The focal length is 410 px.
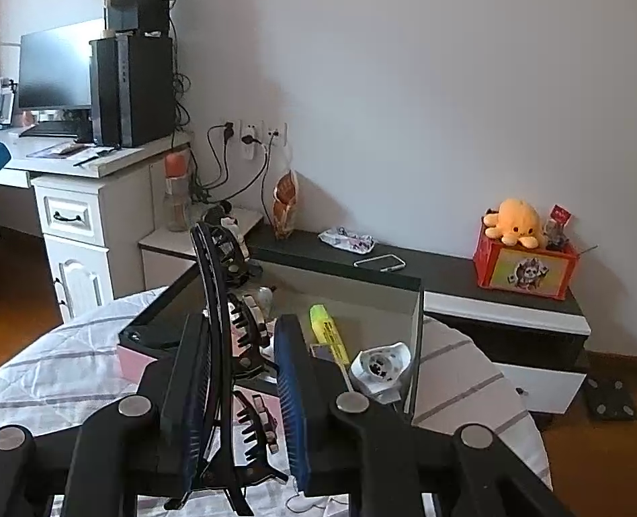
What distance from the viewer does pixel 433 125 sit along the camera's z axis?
4.141ft

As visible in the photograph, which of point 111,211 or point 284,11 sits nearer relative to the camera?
point 111,211

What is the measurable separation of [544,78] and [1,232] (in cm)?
283.7

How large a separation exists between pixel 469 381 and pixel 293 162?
3.691ft

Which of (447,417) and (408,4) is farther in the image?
(408,4)

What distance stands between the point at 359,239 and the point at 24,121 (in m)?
1.624

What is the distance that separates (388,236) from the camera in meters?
1.451

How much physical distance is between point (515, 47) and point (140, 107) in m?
1.224

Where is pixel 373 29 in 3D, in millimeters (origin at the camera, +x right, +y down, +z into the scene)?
(203, -716, 1171)

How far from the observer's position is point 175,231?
1310mm

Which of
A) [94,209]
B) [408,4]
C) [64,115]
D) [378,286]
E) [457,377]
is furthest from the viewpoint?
[64,115]

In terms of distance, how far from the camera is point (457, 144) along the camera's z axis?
4.168 feet

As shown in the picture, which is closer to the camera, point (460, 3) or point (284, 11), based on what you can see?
point (460, 3)

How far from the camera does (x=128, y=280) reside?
4.012 feet

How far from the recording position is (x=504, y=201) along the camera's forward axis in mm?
1211

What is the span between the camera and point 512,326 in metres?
1.087

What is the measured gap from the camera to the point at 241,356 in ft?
0.371

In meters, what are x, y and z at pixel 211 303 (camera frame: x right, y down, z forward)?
(-0.030, 0.013, 0.115)

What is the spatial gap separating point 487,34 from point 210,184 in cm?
112.3

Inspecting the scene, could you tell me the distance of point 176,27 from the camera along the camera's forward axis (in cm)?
128.0

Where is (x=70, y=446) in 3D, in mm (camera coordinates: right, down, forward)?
(-47, 39, 65)

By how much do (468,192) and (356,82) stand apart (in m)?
0.517

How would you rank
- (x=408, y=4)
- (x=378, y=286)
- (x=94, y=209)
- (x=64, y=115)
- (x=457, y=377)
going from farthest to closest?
(x=64, y=115) → (x=408, y=4) → (x=94, y=209) → (x=378, y=286) → (x=457, y=377)
